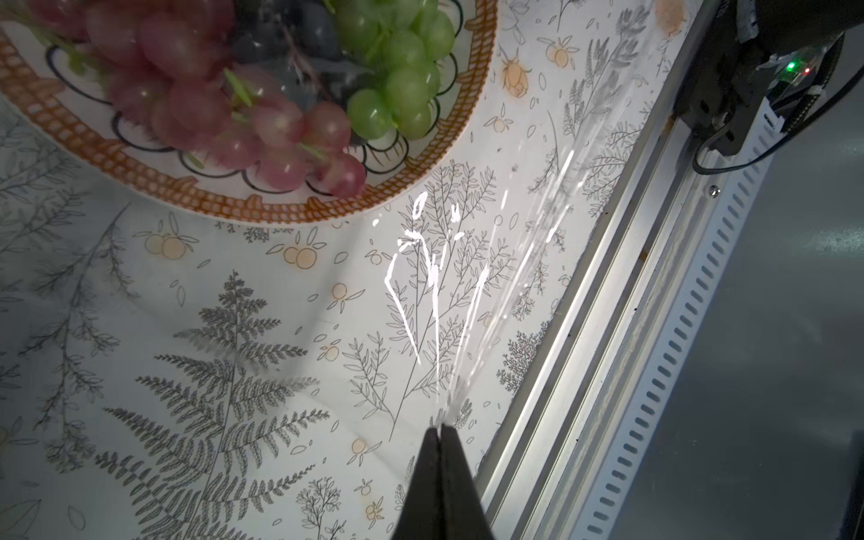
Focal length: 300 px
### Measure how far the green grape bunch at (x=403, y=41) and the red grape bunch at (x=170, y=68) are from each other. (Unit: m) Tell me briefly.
Just about 0.085m.

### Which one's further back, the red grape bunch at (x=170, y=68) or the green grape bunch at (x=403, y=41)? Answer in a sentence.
The green grape bunch is further.

